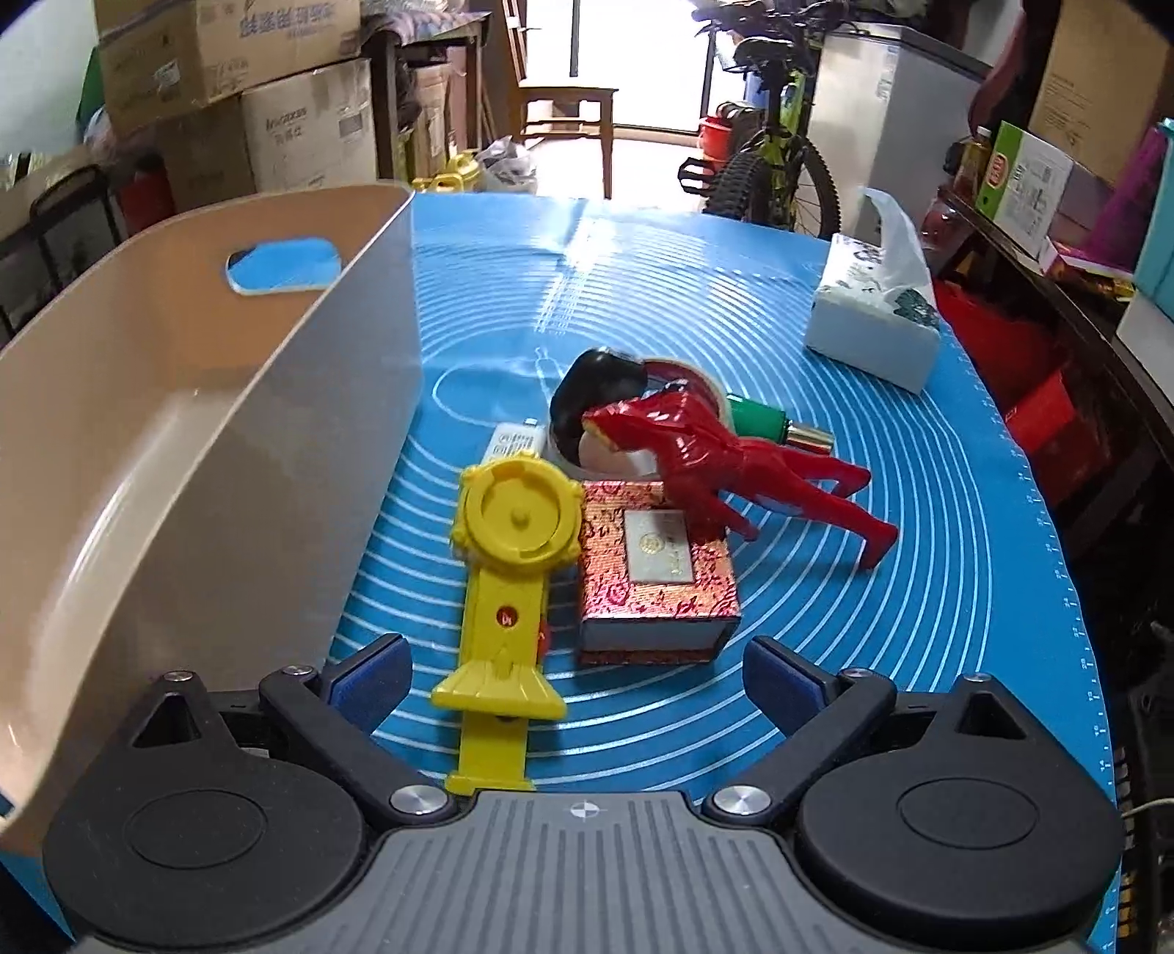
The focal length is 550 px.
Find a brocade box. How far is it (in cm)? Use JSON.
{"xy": [654, 573], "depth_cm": 18.5}
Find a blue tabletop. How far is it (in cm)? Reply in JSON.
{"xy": [918, 514], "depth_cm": 25.5}
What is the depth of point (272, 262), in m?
0.425
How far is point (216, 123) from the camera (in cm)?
57.2
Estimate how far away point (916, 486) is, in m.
0.268
